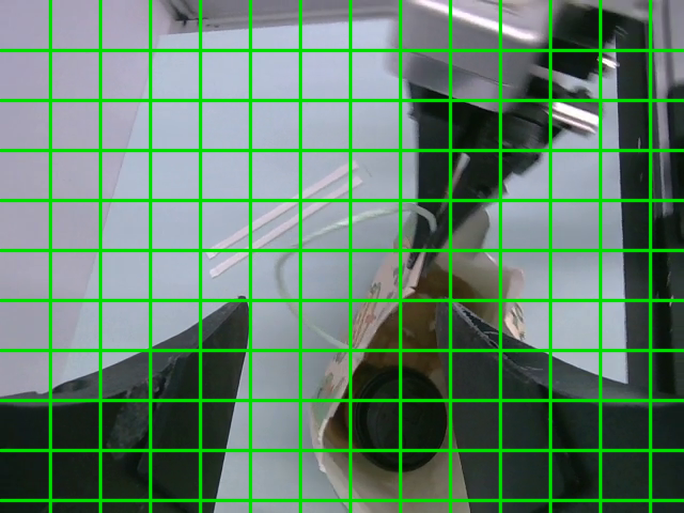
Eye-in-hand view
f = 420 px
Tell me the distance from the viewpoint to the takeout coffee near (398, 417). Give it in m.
0.352
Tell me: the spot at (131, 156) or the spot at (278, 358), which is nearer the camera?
spot at (278, 358)
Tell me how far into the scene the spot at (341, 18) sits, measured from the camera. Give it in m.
0.664
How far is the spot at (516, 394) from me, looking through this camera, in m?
0.079
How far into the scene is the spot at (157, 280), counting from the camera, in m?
0.577
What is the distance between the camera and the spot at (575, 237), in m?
0.478
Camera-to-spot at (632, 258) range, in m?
0.464
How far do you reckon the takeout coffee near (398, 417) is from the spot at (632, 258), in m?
0.333
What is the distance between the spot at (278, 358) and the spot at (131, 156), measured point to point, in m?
0.406
